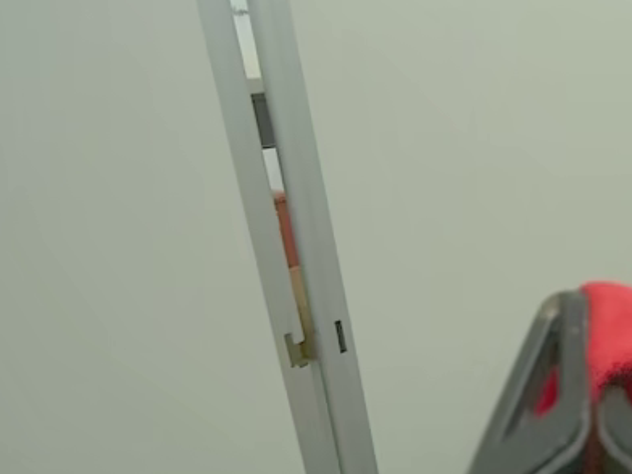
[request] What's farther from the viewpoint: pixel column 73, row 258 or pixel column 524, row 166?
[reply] Looks like pixel column 524, row 166.
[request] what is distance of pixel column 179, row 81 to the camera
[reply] It's 32.3 inches away.
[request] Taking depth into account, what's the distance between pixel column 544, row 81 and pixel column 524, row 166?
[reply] Estimated: 4.5 inches.
